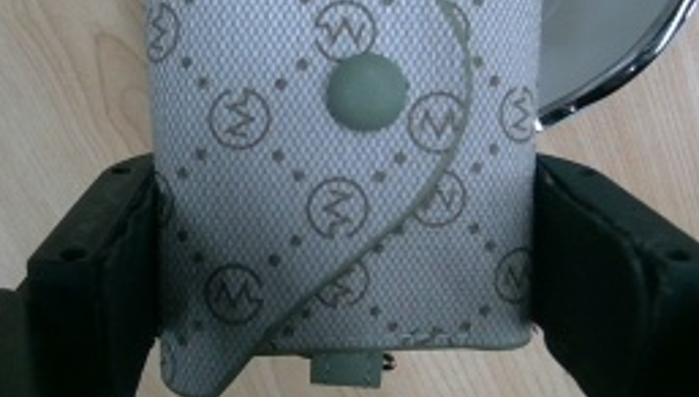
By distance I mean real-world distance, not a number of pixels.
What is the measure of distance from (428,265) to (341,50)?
33mm

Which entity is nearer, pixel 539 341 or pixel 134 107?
pixel 134 107

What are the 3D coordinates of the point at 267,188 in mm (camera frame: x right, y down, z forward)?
(-12, -1, 82)

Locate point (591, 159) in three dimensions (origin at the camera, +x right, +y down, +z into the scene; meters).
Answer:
(0.098, -0.017, 0.250)

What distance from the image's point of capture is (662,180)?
0.26 m

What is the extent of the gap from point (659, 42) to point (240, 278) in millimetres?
97

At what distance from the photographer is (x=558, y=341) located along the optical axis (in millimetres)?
89

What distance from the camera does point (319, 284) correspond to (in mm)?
86

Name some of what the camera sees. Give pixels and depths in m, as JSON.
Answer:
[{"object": "chrome-rimmed dish", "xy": [673, 33], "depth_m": 0.123}, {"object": "grey monogram key pouch", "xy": [346, 101], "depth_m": 0.080}]

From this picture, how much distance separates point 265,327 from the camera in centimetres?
8.7

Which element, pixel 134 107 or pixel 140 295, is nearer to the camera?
pixel 140 295

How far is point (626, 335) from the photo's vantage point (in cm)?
7.4

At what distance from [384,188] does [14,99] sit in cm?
15.6

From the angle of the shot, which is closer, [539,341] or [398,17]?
[398,17]

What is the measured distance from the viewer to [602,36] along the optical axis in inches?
5.18

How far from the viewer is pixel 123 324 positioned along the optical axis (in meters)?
0.07

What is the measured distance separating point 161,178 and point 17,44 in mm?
134

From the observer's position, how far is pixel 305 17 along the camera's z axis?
0.08 metres
